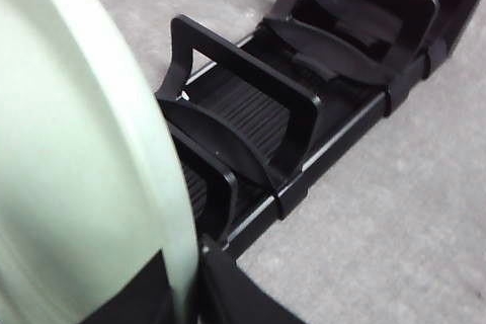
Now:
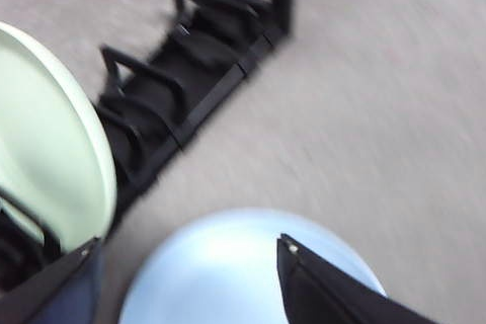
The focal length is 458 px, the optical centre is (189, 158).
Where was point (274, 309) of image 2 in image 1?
out of view
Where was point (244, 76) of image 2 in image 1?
[387, 111]
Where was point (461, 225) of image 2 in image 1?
out of view
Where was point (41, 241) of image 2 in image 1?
out of view
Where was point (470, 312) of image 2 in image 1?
out of view
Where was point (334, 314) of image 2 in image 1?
on the gripper
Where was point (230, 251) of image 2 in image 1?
out of view
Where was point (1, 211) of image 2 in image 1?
out of view
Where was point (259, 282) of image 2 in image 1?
out of view
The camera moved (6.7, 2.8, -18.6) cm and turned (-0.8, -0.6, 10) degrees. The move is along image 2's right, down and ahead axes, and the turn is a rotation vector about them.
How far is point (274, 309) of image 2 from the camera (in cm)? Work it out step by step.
In image 1: out of view, so can't triangulate
Depth ~ 35.5 cm
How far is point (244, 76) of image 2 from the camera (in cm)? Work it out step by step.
In image 1: (387, 111)
Lens distortion: small
Without the rotation = (387, 111) rotated by (0.8, 0.6, -10) degrees = (381, 70)
Shift in x = 381 - 244 = 137 px
Pixels from centre = 381 - 189 = 192 px
Depth = (focal length * move right - pixels from centre * move ahead) / shift = (458 * 6.7 - 192 * (-18.6)) / 137 = (3068.6 - (-3571.2)) / 137 = 6639.8 / 137 = 48.5 cm
